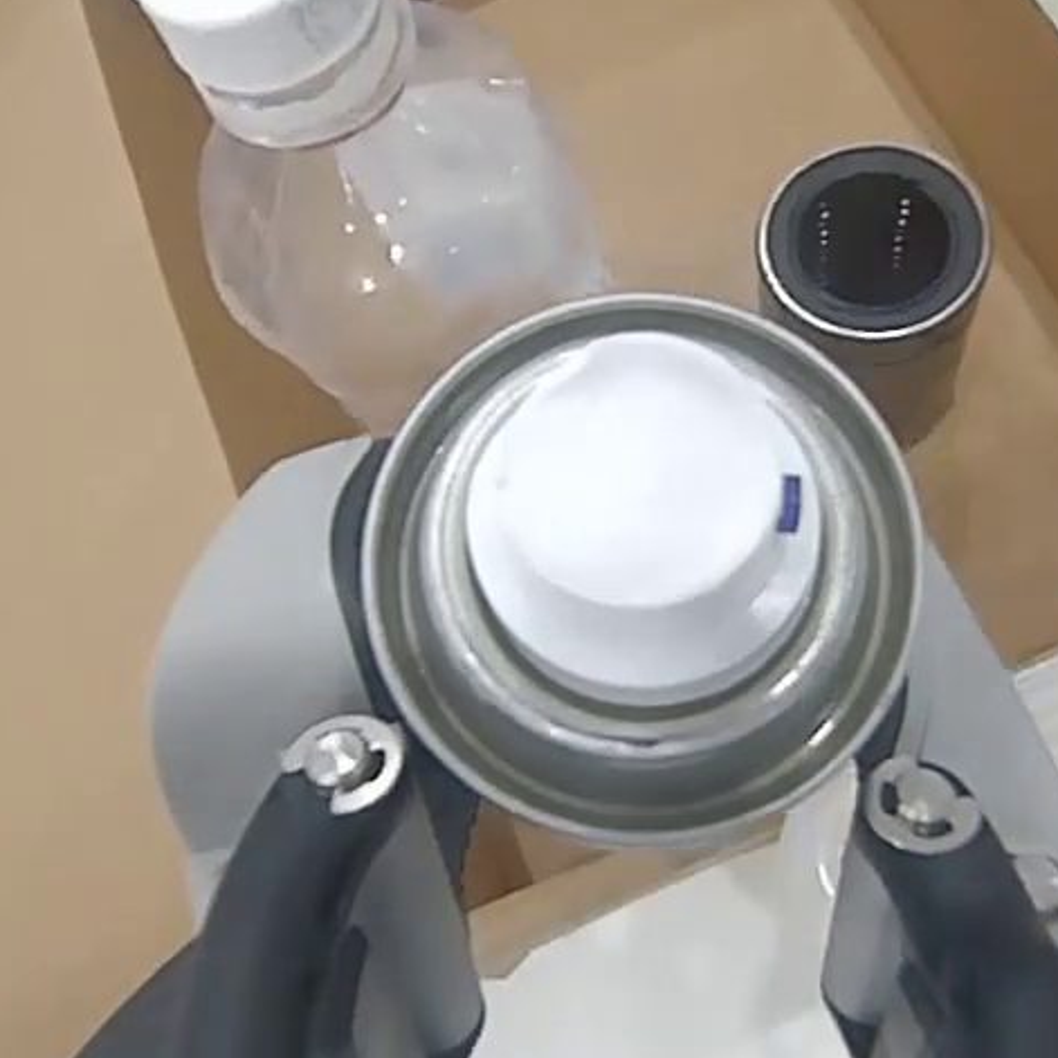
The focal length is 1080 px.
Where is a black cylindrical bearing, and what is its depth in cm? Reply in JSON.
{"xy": [877, 245], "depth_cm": 25.1}
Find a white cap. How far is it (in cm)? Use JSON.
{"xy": [641, 589], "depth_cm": 8.4}
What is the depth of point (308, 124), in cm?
15.0
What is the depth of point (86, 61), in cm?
29.4
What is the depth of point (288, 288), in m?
0.171
